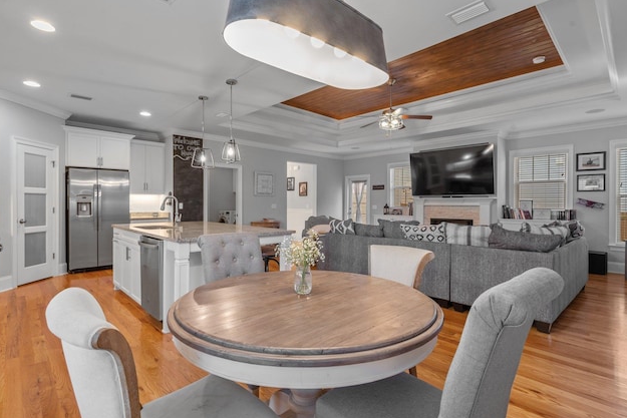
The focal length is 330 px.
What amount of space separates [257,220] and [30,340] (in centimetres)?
497

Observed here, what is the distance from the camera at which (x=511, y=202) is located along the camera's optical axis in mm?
6790

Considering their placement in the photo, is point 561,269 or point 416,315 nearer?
point 416,315

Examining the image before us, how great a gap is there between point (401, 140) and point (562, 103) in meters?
3.17

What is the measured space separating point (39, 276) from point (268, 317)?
545 cm

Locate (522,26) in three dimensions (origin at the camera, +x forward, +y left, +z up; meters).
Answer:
(3.41, -2.12, 1.85)

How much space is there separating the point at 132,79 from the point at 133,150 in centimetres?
271

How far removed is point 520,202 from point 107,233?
25.6 ft

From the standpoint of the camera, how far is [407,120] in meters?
6.57

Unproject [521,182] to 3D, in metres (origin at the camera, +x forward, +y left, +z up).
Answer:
(6.68, -4.15, 0.52)

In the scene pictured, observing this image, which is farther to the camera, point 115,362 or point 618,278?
point 618,278

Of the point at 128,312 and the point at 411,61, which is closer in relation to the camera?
the point at 128,312

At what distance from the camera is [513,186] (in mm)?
6772

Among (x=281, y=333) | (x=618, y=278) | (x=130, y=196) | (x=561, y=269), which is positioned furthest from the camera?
(x=130, y=196)

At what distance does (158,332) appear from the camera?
10.1 ft

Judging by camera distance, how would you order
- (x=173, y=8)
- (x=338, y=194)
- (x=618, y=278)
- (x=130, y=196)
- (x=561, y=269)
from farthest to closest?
(x=338, y=194) → (x=130, y=196) → (x=618, y=278) → (x=561, y=269) → (x=173, y=8)

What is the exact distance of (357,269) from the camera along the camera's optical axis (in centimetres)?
436

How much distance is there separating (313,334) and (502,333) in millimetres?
557

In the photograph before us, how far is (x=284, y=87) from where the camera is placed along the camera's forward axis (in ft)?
13.3

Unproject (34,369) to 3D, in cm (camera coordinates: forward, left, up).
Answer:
(238, 200, -115)

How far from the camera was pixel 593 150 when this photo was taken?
5874 mm

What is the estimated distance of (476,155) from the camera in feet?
21.7

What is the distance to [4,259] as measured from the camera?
4.42 meters
